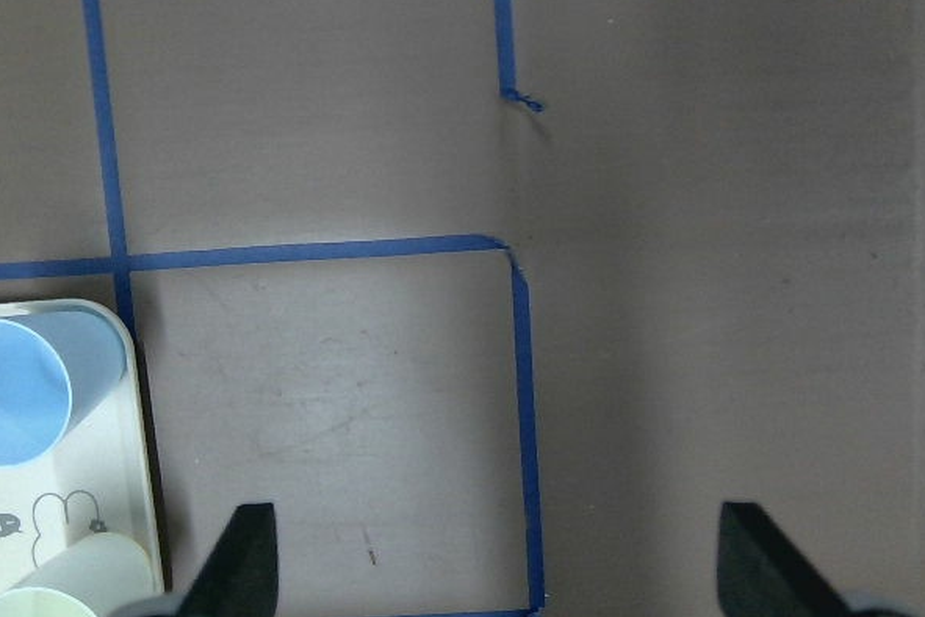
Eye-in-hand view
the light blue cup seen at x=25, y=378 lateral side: left
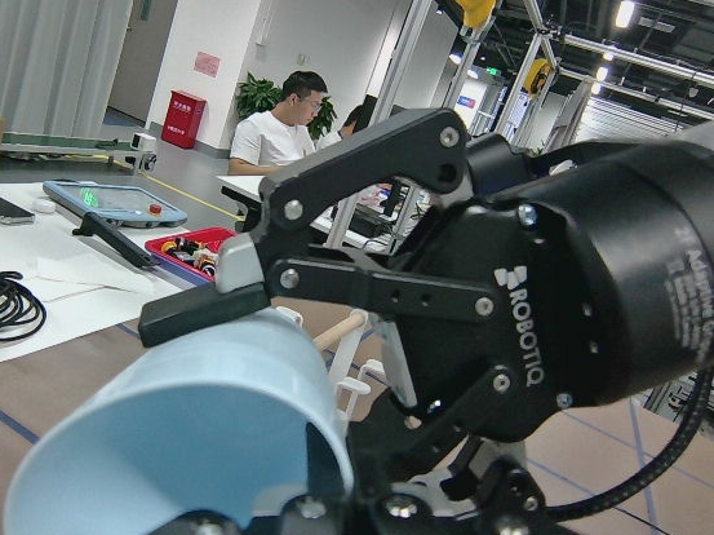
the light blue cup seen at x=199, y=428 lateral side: left
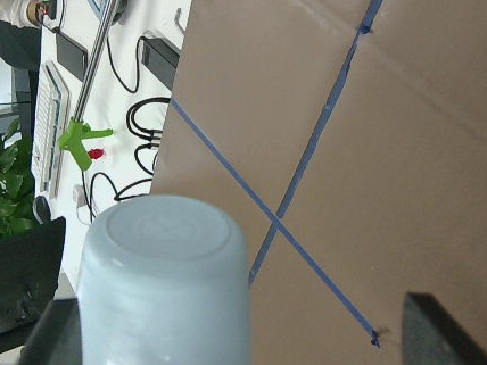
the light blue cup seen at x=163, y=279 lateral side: left
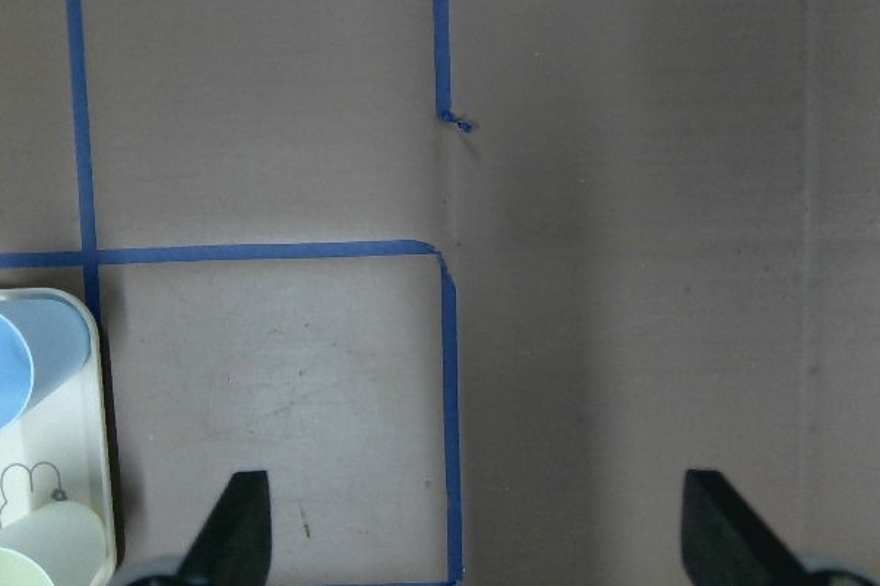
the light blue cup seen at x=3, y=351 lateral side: left
